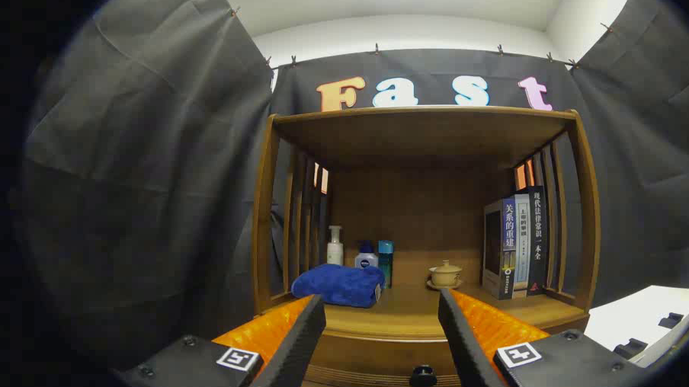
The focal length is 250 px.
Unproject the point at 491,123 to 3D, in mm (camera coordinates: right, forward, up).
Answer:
(284, 403, 161)

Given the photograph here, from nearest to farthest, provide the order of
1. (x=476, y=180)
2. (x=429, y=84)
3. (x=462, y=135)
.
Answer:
1. (x=462, y=135)
2. (x=476, y=180)
3. (x=429, y=84)

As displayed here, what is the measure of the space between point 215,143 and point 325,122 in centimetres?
59.3

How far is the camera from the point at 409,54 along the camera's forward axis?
1085mm

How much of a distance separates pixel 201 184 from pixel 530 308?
1.042 metres

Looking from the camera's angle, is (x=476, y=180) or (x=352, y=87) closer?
(x=476, y=180)

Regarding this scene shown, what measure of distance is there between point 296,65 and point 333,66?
239 millimetres

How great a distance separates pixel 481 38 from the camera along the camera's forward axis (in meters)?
1.066

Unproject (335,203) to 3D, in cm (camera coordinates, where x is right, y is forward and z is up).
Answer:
(-3.0, 81.8, -3.9)

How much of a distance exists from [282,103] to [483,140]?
3.232 feet

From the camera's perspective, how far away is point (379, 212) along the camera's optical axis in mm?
773

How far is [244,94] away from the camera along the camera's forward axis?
3.189 ft

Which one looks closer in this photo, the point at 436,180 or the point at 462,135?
the point at 462,135

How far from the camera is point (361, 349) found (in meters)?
0.339

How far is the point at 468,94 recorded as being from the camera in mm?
965

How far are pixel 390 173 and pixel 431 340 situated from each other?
589 millimetres

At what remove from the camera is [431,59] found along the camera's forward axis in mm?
1047

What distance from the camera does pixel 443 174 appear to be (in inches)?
29.01

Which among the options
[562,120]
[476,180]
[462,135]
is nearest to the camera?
[562,120]

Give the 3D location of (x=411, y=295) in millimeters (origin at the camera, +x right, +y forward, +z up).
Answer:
(167, 584, -313)

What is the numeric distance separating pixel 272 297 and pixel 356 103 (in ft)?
3.291

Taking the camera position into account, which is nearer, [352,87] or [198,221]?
[198,221]

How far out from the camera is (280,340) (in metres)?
0.090
